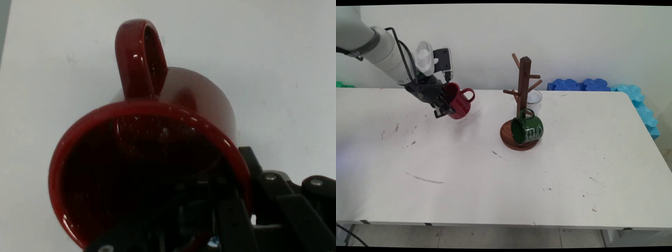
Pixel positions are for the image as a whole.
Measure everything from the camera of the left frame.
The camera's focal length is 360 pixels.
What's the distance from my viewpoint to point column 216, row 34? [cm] 33.1 cm
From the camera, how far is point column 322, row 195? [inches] 5.4 in
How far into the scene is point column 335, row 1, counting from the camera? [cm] 30.9 cm
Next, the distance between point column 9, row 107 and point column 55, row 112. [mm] 53 mm
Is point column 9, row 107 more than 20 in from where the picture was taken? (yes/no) no
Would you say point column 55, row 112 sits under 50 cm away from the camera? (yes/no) yes
